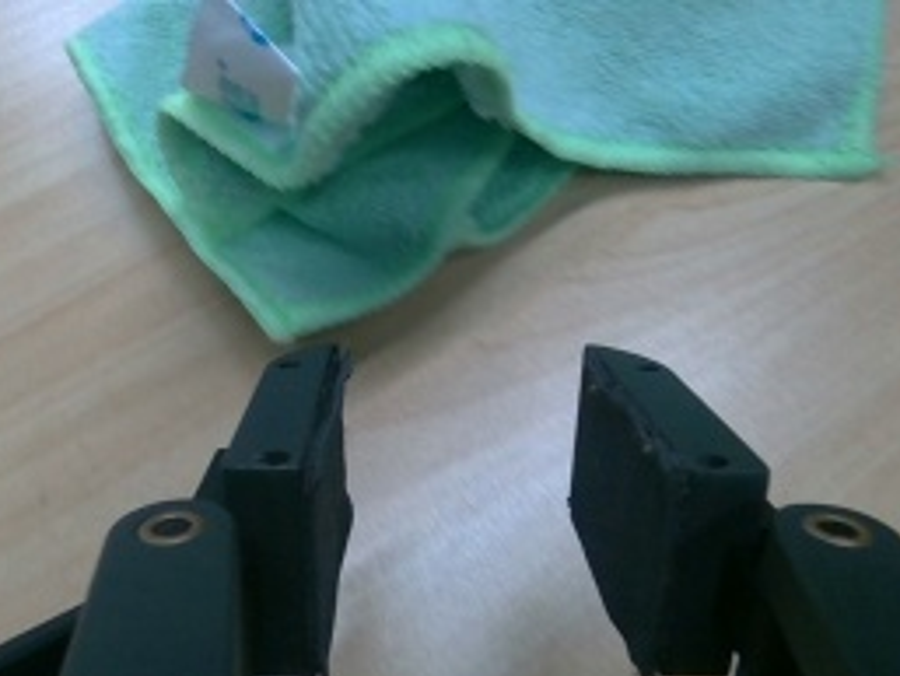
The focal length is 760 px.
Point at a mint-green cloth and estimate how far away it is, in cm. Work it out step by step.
Location: (467, 96)
Edges: (131, 169), (873, 169)
Apparent span = 873 - 131 = 742 px
Real span ≈ 18.2 cm
Distance from the camera = focal length × real span / apparent span = 760 × 18.2 / 742 = 18.6 cm
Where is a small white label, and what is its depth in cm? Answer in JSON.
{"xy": [239, 75], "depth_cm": 16.0}
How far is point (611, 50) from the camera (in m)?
0.199
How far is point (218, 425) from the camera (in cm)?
15.5
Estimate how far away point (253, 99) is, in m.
0.162
